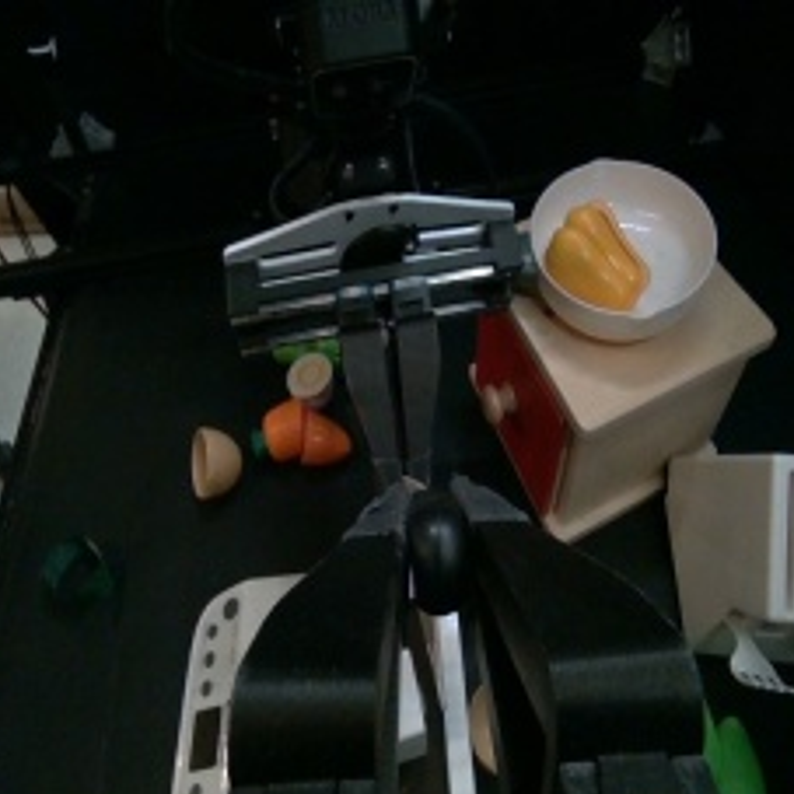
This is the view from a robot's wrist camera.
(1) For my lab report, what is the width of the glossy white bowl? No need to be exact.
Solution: roughly 11 centimetres
